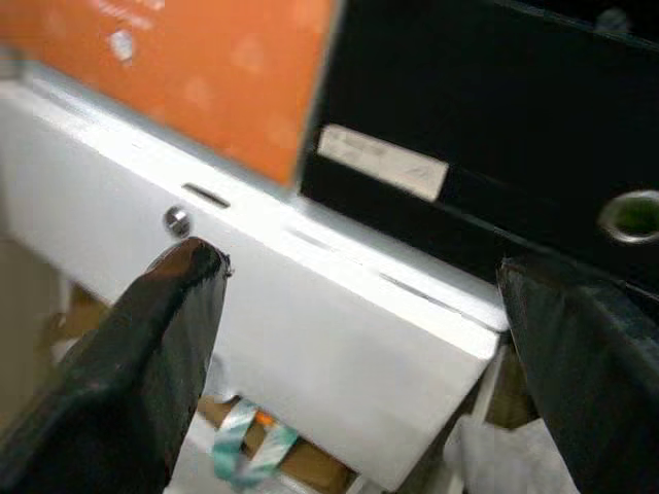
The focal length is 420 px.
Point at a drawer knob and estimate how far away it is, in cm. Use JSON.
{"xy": [630, 216], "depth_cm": 16.7}
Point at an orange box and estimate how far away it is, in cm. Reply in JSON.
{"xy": [222, 71], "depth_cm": 22.9}
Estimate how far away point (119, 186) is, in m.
0.285
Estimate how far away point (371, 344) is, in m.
0.239
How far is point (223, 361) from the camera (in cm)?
31.5
